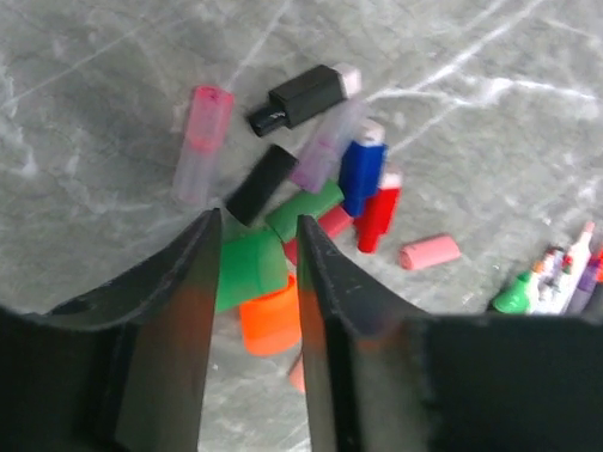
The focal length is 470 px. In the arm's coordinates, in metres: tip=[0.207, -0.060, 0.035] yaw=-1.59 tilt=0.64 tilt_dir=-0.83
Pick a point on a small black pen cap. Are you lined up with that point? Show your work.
Small black pen cap: pixel (275, 164)
Where the gripper would land if lowered straight down: (225, 186)
Gap right in the image ≈ 0.017 m
Gap up in the image ≈ 0.007 m
Image right, in the arm's axes = (cos(yaw), sin(yaw)) = (cos(-1.59), sin(-1.59)) = (-0.019, -1.000)
Image up, in the arm's axes = (-sin(yaw), cos(yaw)) = (1.000, -0.019)
Move = gap right · image right + gap up · image up = 0.017 · (-0.019, -1.000) + 0.007 · (1.000, -0.019) = (0.007, -0.017) m
Target = tip + move = (0.207, -0.060) + (0.007, -0.017) = (0.214, -0.077) m
Distance to move = √(0.007² + (-0.017)²) = 0.018 m
Lined up (within 0.02 m)? 0.018 < 0.02, so yes
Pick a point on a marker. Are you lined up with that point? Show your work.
Marker: pixel (321, 87)
Where the gripper would land if lowered straight down: (225, 186)
Gap right in the image ≈ 0.030 m
Gap up in the image ≈ 0.036 m
Image right, in the arm's axes = (cos(yaw), sin(yaw)) = (cos(-1.59), sin(-1.59)) = (-0.019, -1.000)
Image up, in the arm's axes = (-sin(yaw), cos(yaw)) = (1.000, -0.019)
Move = gap right · image right + gap up · image up = 0.030 · (-0.019, -1.000) + 0.036 · (1.000, -0.019) = (0.035, -0.031) m
Target = tip + move = (0.207, -0.060) + (0.035, -0.031) = (0.242, -0.091) m
Distance to move = √(0.035² + (-0.031)²) = 0.047 m
Lined up (within 0.02 m)? 0.047 ≥ 0.02, so no
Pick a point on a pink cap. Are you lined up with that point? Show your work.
Pink cap: pixel (209, 110)
Where the gripper would land if lowered straight down: (225, 186)
Gap right in the image ≈ -0.008 m
Gap up in the image ≈ 0.032 m
Image right, in the arm's axes = (cos(yaw), sin(yaw)) = (cos(-1.59), sin(-1.59)) = (-0.019, -1.000)
Image up, in the arm's axes = (-sin(yaw), cos(yaw)) = (1.000, -0.019)
Move = gap right · image right + gap up · image up = -0.008 · (-0.019, -1.000) + 0.032 · (1.000, -0.019) = (0.032, 0.007) m
Target = tip + move = (0.207, -0.060) + (0.032, 0.007) = (0.239, -0.053) m
Distance to move = √(0.032² + 0.007²) = 0.033 m
Lined up (within 0.02 m)? 0.033 ≥ 0.02, so no
